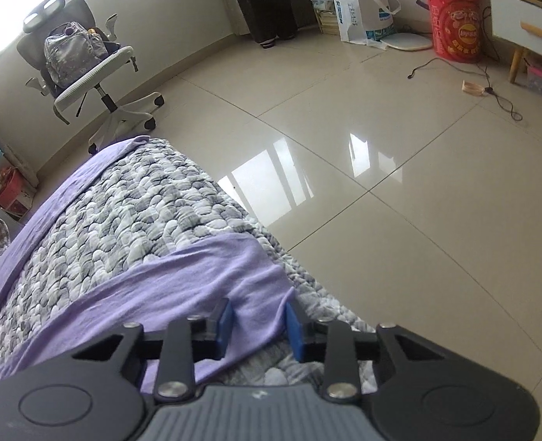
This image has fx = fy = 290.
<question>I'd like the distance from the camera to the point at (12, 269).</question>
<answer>26.2 centimeters</answer>
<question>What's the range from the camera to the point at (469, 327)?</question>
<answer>38.9 centimeters</answer>
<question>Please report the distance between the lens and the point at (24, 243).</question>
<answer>29.2 centimeters</answer>
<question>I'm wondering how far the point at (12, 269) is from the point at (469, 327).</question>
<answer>70.8 centimeters</answer>
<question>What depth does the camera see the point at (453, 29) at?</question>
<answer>80.4 centimeters</answer>
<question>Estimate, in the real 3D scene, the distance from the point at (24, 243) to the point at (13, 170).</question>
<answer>188.1 centimeters</answer>
